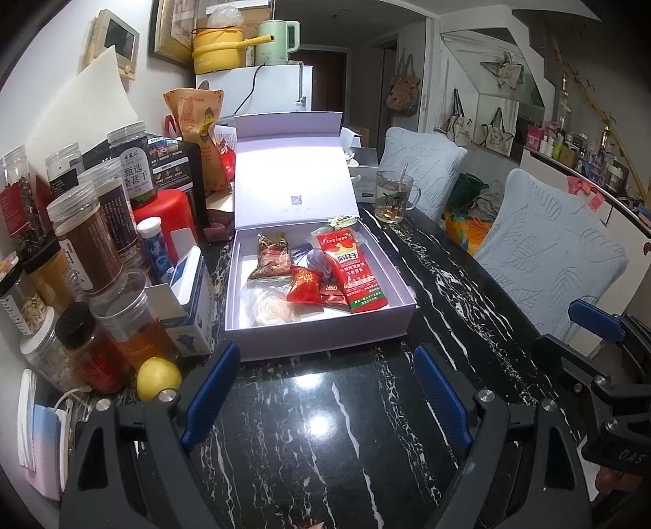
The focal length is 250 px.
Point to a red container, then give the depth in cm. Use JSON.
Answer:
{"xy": [166, 216], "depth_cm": 27.2}

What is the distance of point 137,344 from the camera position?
0.206 meters

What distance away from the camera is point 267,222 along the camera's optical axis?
0.412m

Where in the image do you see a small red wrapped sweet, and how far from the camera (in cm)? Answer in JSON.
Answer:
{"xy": [303, 286], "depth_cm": 33.1}

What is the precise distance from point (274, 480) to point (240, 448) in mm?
46

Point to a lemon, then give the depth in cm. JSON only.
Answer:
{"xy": [159, 378], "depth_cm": 19.4}

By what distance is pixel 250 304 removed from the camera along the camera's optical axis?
0.343 metres

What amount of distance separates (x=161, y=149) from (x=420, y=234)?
55.3cm

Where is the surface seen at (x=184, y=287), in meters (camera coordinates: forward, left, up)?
(0.243, 0.152, -0.013)

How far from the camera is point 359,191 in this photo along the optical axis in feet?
2.075

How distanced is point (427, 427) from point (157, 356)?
308mm

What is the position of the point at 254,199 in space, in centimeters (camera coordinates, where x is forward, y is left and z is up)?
(41.9, 12.3, 13.5)

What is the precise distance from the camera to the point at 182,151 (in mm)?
344

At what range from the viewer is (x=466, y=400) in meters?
0.068

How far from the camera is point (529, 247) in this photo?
1.654 ft

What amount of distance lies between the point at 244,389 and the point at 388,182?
0.478m

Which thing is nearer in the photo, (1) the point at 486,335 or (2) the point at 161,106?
(1) the point at 486,335

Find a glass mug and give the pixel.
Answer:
(392, 198)

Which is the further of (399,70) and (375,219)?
(399,70)

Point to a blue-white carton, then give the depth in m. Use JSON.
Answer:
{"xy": [192, 300], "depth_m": 0.245}

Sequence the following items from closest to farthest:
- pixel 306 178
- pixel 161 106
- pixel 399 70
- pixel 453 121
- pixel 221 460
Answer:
pixel 221 460 < pixel 306 178 < pixel 161 106 < pixel 453 121 < pixel 399 70

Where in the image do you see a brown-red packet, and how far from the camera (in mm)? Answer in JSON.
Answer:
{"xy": [271, 254], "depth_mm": 372}

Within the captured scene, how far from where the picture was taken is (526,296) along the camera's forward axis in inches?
19.44
